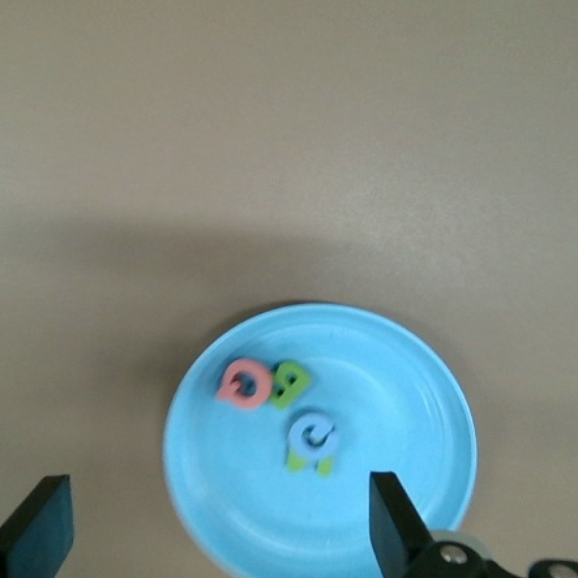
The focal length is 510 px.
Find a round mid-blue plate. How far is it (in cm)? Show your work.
Pixel: (283, 527)
Edges: (197, 543), (436, 355)
Size in the image = sqrt((436 - 197)^2 + (543 - 355)^2) = 304 px
Physical size ≈ 19.8 cm
Distance = focal length * physical size / size in the image = 510 * 19.8 / 304 = 33.2 cm
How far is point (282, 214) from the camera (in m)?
0.330
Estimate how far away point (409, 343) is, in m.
0.312
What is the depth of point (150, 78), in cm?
32.9
